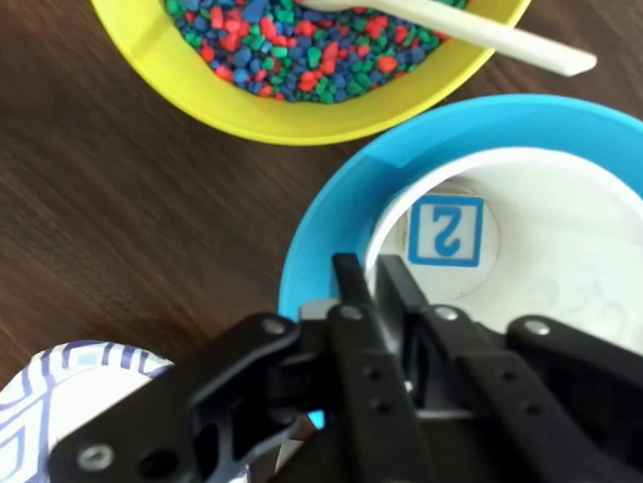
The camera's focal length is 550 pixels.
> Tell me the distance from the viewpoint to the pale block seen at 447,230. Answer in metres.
~0.260 metres
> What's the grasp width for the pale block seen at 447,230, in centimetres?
~3.3 centimetres
